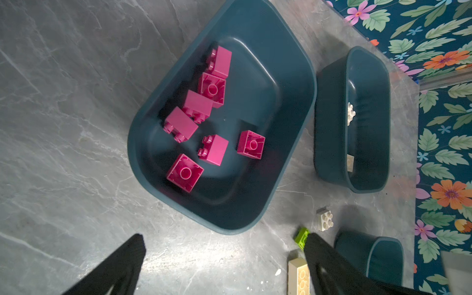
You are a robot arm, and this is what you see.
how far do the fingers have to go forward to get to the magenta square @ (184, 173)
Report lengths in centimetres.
10.3 cm
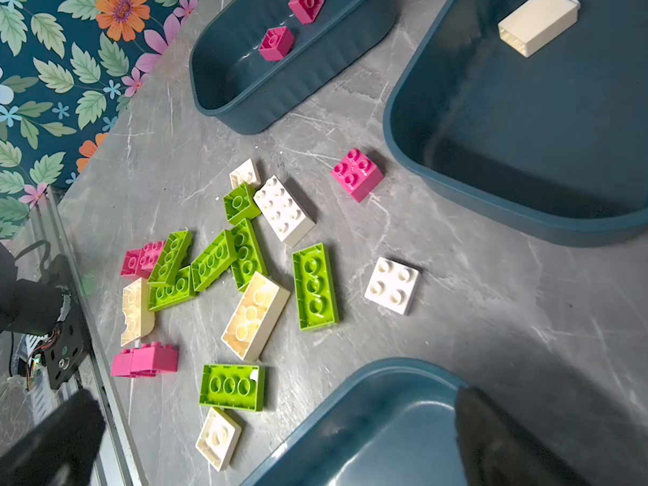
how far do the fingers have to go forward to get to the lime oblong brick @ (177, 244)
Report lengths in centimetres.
29.0 cm
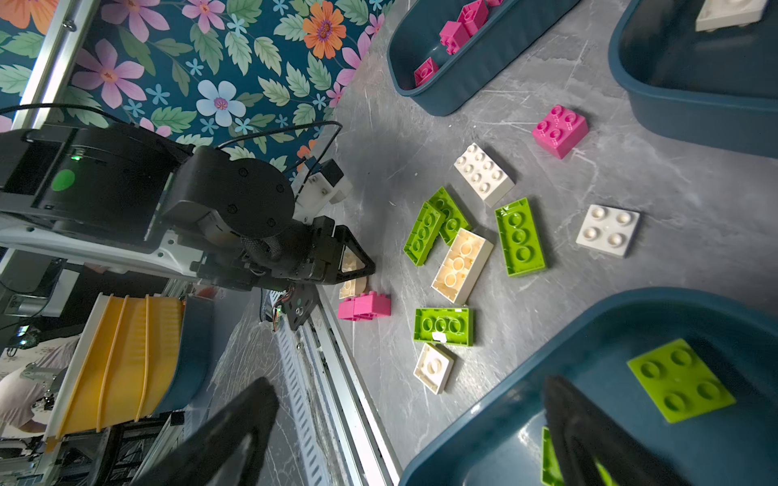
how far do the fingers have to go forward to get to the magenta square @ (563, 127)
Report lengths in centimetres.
19.1 cm
